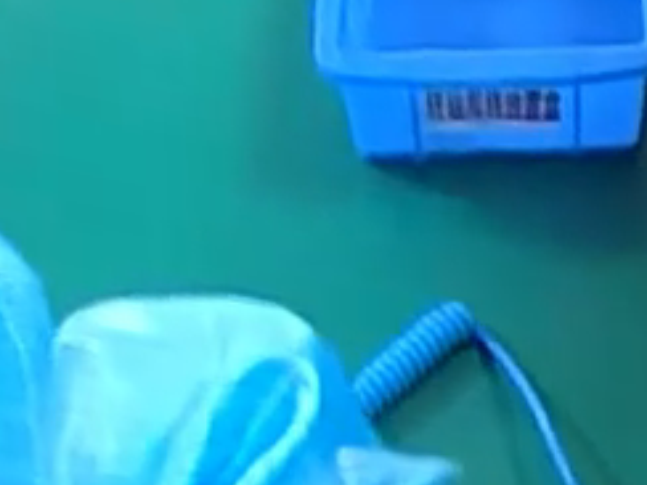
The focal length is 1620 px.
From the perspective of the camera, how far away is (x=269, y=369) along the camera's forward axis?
0.33 meters

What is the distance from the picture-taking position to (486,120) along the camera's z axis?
0.46m

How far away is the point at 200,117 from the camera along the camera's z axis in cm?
95.0

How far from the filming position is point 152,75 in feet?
3.12

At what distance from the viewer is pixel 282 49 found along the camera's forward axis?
0.90 metres

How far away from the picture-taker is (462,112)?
456mm

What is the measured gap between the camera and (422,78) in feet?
1.42

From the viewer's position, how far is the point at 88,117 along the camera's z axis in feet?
3.20

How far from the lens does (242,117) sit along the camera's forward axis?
0.94 meters
